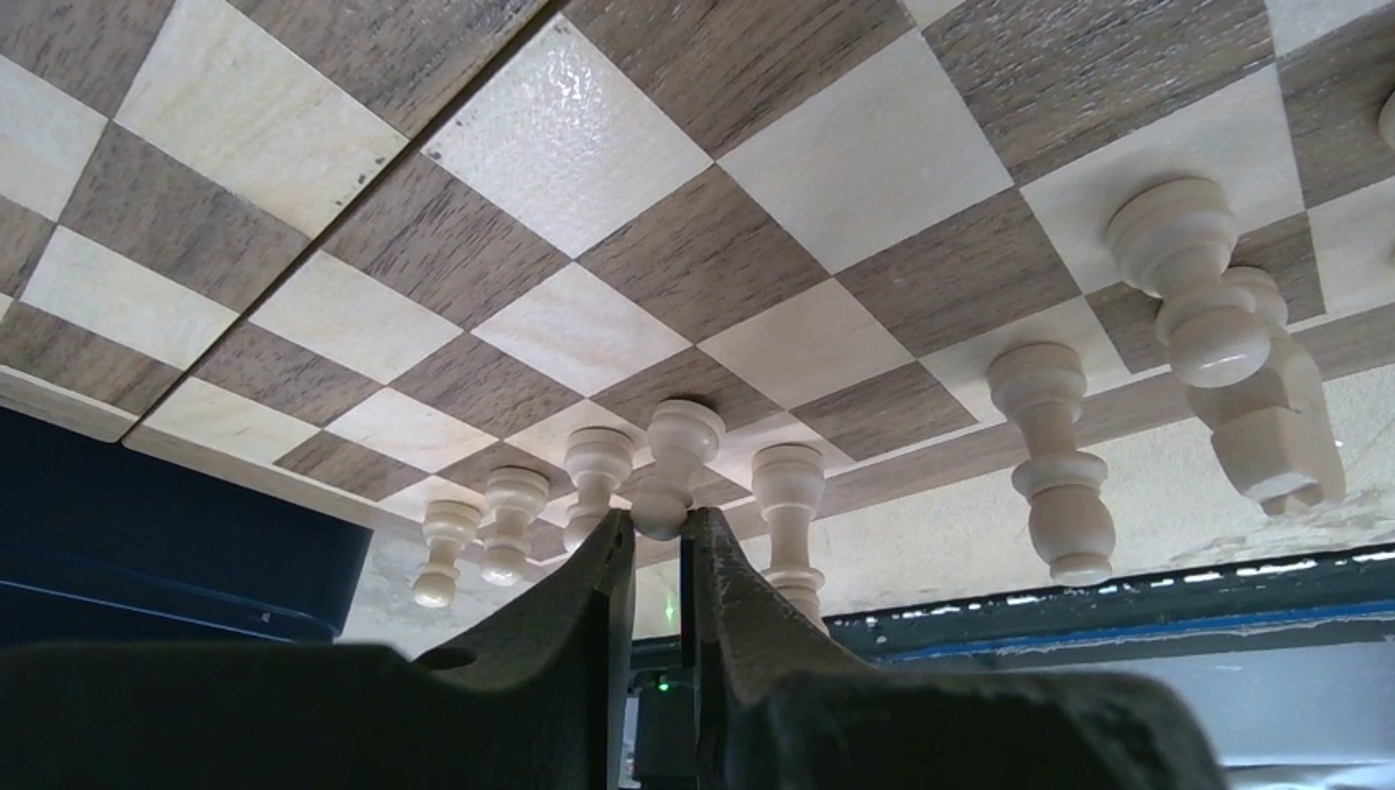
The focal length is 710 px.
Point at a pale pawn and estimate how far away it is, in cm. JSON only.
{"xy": [515, 492], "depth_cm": 17.8}
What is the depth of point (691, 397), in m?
0.150
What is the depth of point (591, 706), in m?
0.077
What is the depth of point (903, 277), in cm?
11.7
